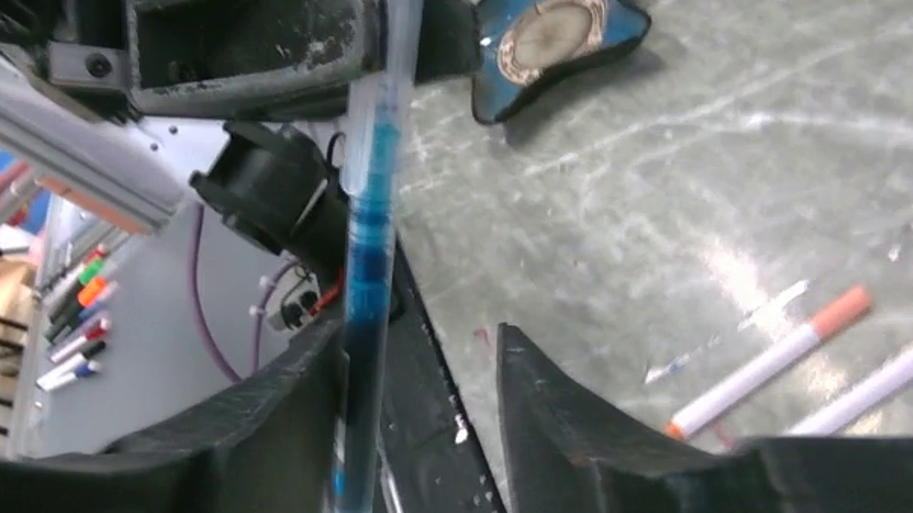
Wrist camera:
Query: Range to the white orange-capped pen located at <854, 301>?
Result: 30.2 cm.
Query: sideways move needed to align with the white orange-capped pen located at <854, 301>?
Result: 21.7 cm to the right.
Query: Estimate how far from the lens the white salmon-capped pen located at <854, 410> is.
Result: 28.3 cm.
Query: right shift needed to reach the white salmon-capped pen located at <854, 410>?
Result: Yes.
Query: Along the approach vector, what's the offset from the TCP to the translucent blue pen located at <379, 100>?
Result: 1.3 cm.
